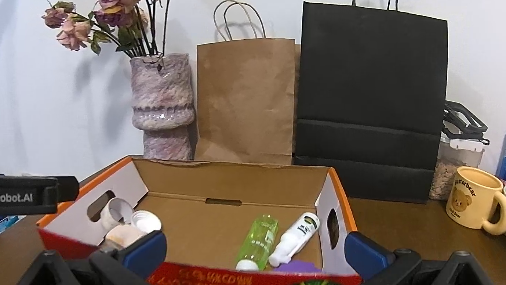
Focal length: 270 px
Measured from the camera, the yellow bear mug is 0.327 m away.
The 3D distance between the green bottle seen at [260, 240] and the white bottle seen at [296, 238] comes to 0.042 m.
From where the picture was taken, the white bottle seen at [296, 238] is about 0.306 m away.
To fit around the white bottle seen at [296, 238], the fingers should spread 0.028 m.
